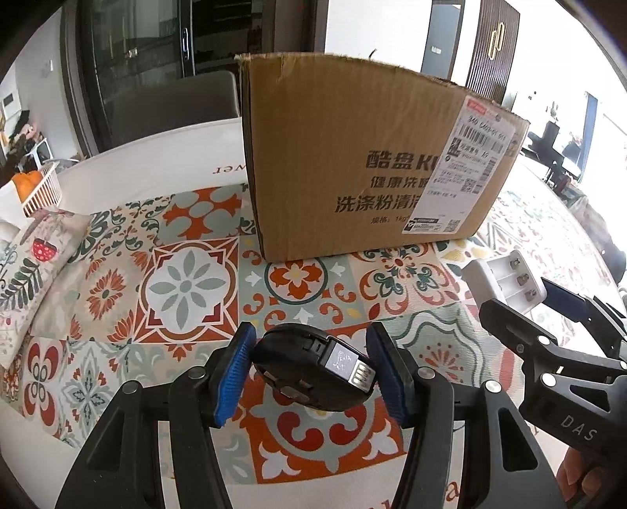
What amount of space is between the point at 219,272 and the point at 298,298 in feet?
0.23

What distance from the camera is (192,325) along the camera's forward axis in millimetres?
162

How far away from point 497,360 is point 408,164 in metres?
0.18

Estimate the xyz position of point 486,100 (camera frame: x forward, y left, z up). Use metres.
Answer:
(0.103, -0.122, 0.115)

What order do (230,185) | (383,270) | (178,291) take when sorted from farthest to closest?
1. (230,185)
2. (383,270)
3. (178,291)

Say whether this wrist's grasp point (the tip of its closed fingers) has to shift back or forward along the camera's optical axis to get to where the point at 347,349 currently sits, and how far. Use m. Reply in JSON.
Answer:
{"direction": "back", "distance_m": 0.037}

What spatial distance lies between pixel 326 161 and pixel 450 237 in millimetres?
167

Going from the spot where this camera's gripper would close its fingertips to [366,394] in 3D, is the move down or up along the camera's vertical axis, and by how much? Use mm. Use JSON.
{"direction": "down", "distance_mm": 18}

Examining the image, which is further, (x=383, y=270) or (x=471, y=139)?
(x=383, y=270)

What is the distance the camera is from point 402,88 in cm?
9.8

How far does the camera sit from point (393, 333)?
0.549ft

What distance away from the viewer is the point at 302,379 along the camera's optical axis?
0.297ft

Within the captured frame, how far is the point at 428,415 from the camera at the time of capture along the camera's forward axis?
0.172 ft

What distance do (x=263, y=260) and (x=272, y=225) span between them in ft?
0.17

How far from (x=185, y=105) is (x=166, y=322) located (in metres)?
0.56

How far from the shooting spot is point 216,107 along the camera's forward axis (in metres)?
0.46

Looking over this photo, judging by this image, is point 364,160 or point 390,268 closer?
point 364,160

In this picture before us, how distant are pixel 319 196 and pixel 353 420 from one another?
0.478 ft

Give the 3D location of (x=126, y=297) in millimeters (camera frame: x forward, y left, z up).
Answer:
(168, 165, -28)

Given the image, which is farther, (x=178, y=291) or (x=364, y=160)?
(x=178, y=291)

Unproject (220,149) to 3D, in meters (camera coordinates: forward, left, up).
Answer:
(0.343, 0.149, 0.192)

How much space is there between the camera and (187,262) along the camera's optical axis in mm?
198

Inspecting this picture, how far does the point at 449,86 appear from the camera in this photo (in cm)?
9.6

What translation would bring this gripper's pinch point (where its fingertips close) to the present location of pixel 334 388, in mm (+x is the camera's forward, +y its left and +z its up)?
(-43, -10, -14)

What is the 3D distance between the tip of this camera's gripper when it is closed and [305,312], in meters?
0.04

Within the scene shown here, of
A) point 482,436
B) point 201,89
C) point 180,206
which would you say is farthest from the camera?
point 201,89

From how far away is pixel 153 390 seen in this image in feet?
0.21
